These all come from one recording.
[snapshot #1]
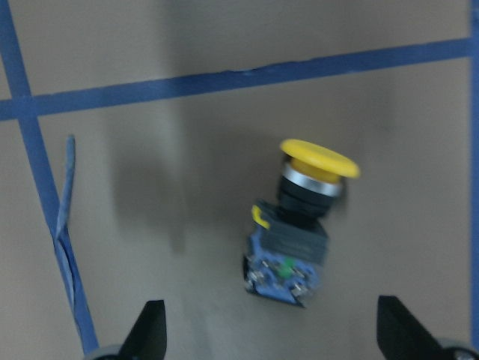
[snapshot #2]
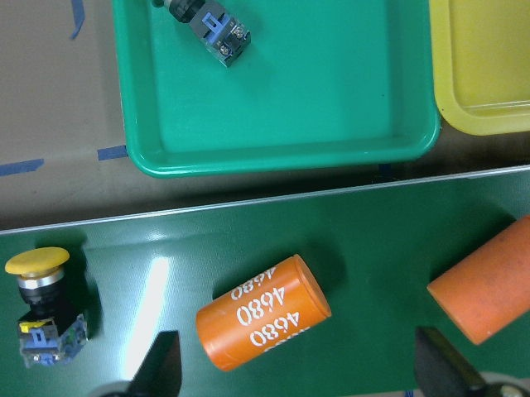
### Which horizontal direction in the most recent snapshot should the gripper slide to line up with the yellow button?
Left.

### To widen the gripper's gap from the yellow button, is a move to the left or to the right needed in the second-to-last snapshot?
Left.

